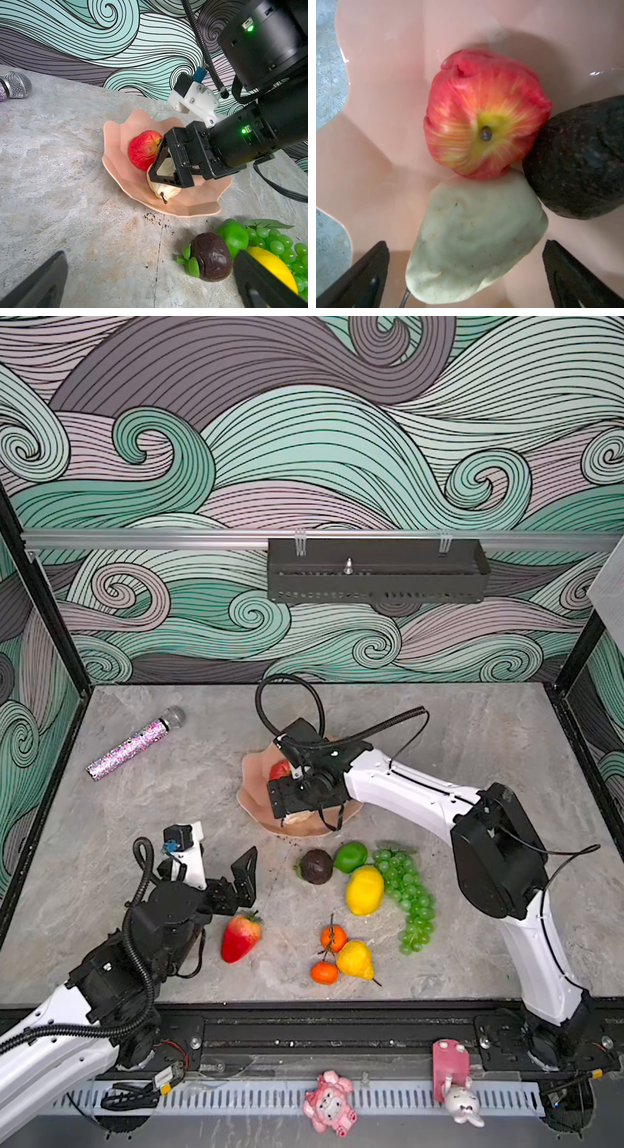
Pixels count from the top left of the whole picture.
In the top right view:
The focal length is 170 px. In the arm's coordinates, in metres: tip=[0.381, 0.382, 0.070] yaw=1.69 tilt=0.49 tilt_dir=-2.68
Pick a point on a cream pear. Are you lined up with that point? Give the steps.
Cream pear: at (473, 240)
Spot straight below the gripper: (464, 250)
Gap right in the picture ~ 0.006 m
Gap up in the picture ~ 0.010 m
Picture right, in the arm's axes = (cos(yaw), sin(yaw)) = (cos(1.69), sin(1.69)) = (-0.119, 0.993)
Picture up, in the arm's axes = (-sin(yaw), cos(yaw)) = (-0.993, -0.119)
Move = gap right * picture right + gap up * picture up = 0.006 * (-0.119, 0.993) + 0.010 * (-0.993, -0.119) = (-0.011, 0.005) m
New position = tip + move = (0.381, 0.382) + (-0.011, 0.005) = (0.370, 0.387) m
Distance to move = sqrt((-0.011)**2 + 0.005**2) = 0.012 m
Lined up (within 0.02 m)? 0.012 < 0.02, so yes
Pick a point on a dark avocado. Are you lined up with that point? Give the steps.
Dark avocado: at (607, 157)
Spot straight below the gripper: (464, 250)
Gap right in the picture ~ 0.061 m
Gap up in the picture ~ 0.048 m
Picture right, in the arm's axes = (cos(yaw), sin(yaw)) = (cos(1.69), sin(1.69)) = (-0.119, 0.993)
Picture up, in the arm's axes = (-sin(yaw), cos(yaw)) = (-0.993, -0.119)
Move = gap right * picture right + gap up * picture up = 0.061 * (-0.119, 0.993) + 0.048 * (-0.993, -0.119) = (-0.055, 0.055) m
New position = tip + move = (0.381, 0.382) + (-0.055, 0.055) = (0.326, 0.437) m
Distance to move = sqrt((-0.055)**2 + 0.055**2) = 0.078 m
Lined up (within 0.02 m)? 0.078 >= 0.02, so no
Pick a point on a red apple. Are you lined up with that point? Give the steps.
Red apple: at (484, 120)
Spot straight below the gripper: (464, 250)
Gap right in the picture ~ 0.013 m
Gap up in the picture ~ 0.064 m
Picture right, in the arm's axes = (cos(yaw), sin(yaw)) = (cos(1.69), sin(1.69)) = (-0.119, 0.993)
Picture up, in the arm's axes = (-sin(yaw), cos(yaw)) = (-0.993, -0.119)
Move = gap right * picture right + gap up * picture up = 0.013 * (-0.119, 0.993) + 0.064 * (-0.993, -0.119) = (-0.065, 0.005) m
New position = tip + move = (0.381, 0.382) + (-0.065, 0.005) = (0.316, 0.387) m
Distance to move = sqrt((-0.065)**2 + 0.005**2) = 0.065 m
Lined up (within 0.02 m)? 0.065 >= 0.02, so no
